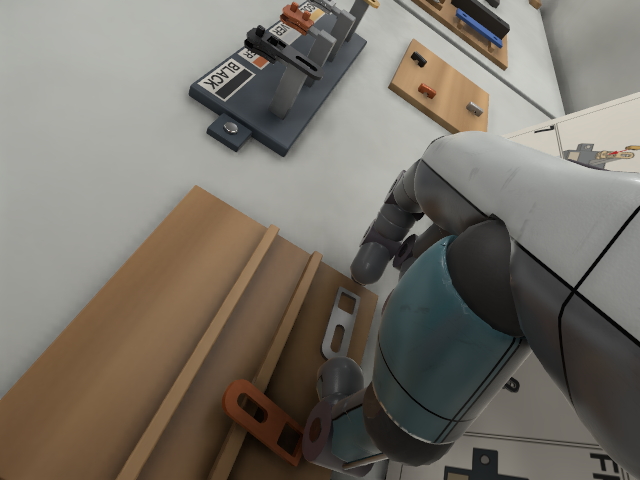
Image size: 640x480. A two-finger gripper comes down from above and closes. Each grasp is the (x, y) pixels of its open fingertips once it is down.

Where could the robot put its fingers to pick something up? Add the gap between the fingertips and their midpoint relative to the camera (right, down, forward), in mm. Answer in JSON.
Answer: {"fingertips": [[263, 96], [282, 72]], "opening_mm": 39, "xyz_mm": [-33, -112, 274]}

